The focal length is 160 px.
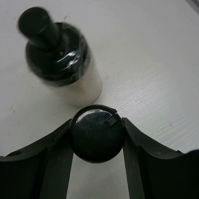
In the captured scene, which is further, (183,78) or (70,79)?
(183,78)

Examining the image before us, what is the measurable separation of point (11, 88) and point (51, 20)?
0.617ft

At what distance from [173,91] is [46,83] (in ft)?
0.579

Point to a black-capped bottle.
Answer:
(97, 139)

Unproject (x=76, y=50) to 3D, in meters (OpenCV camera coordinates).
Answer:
(-0.020, -0.042, 0.142)

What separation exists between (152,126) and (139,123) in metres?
0.018

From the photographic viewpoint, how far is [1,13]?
307 millimetres

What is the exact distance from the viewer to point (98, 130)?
114mm

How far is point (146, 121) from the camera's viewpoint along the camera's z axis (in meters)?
0.229

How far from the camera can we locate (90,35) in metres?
0.273

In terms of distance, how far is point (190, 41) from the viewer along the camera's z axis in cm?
25.1

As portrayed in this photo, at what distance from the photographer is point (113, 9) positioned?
0.924 feet

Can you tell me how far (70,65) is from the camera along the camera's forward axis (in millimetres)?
140

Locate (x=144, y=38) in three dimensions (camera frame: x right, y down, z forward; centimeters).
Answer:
(7.2, -9.9, 26.1)

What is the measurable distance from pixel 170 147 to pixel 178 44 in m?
0.156

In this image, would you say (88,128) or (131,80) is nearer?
(88,128)

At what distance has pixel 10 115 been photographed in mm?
255

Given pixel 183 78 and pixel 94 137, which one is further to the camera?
pixel 183 78
